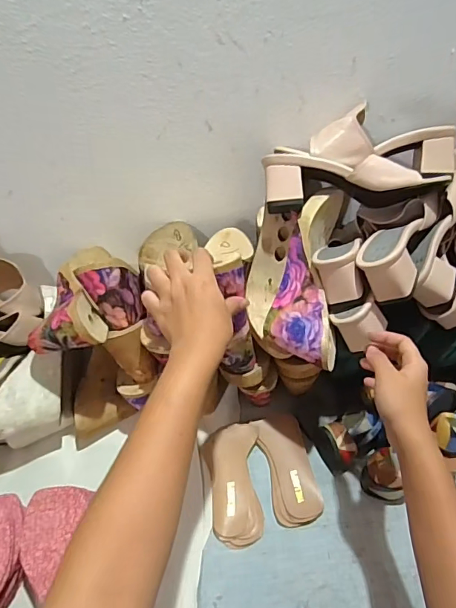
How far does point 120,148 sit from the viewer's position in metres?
0.616

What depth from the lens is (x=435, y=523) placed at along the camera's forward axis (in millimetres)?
361

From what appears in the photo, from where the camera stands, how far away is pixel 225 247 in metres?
0.690

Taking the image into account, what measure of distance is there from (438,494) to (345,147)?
1.334 feet

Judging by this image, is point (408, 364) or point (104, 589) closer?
point (104, 589)

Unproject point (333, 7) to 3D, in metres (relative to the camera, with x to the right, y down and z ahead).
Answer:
(0.117, -0.325, 0.523)

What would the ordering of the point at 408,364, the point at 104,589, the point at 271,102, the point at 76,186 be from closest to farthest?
the point at 104,589 < the point at 408,364 < the point at 271,102 < the point at 76,186

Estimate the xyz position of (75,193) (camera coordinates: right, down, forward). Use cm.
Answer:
(-21.0, -15.1, 66.9)

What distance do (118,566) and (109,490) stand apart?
0.053 metres

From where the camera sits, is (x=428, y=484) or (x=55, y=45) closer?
(x=428, y=484)

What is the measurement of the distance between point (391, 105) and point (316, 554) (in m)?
0.592

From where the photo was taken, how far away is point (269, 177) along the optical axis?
57.7 centimetres

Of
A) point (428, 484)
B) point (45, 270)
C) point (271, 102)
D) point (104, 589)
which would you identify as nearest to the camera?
point (104, 589)

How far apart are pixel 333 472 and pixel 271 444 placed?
0.321ft

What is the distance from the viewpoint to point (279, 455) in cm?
63.8

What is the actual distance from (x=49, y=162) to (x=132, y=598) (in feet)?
1.784

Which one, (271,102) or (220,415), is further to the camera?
(220,415)

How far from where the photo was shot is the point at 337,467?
63.7 centimetres

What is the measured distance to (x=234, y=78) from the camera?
56.7cm

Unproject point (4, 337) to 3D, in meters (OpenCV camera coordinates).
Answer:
(-0.298, 0.048, 0.637)

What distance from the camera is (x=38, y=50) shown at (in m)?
0.533

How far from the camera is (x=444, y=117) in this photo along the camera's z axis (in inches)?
24.34

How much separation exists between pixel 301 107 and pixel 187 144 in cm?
15.4
